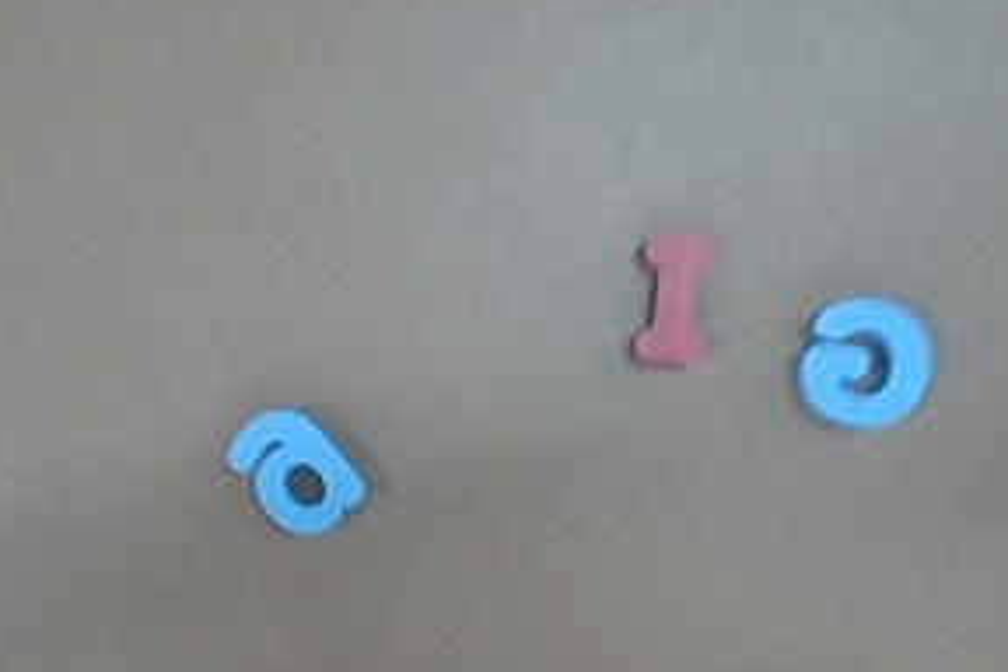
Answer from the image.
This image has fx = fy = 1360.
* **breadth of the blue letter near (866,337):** 1.3 inches.
